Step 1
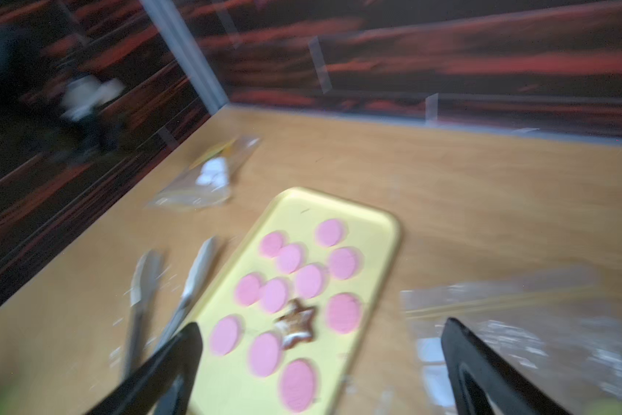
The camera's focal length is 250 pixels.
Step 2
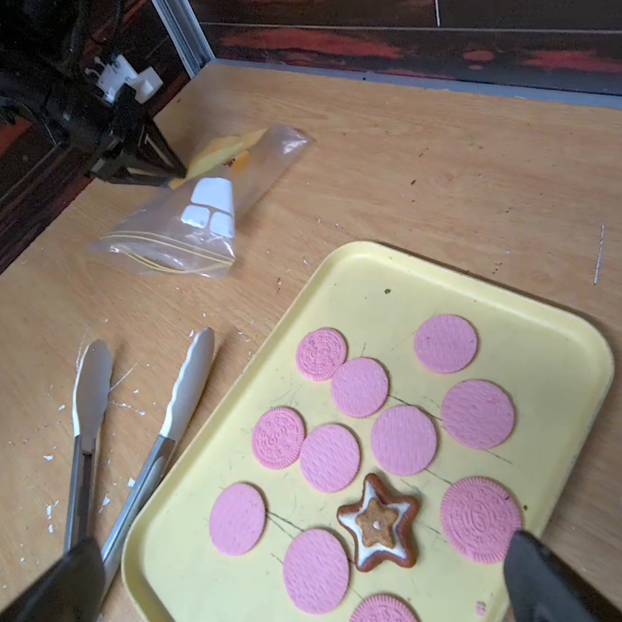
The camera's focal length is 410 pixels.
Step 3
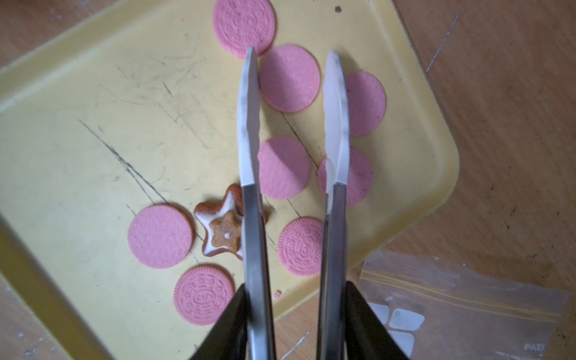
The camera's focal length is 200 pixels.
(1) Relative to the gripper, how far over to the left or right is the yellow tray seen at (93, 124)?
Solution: left 13.4 centimeters
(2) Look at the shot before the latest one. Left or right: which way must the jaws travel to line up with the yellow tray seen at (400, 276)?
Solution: right
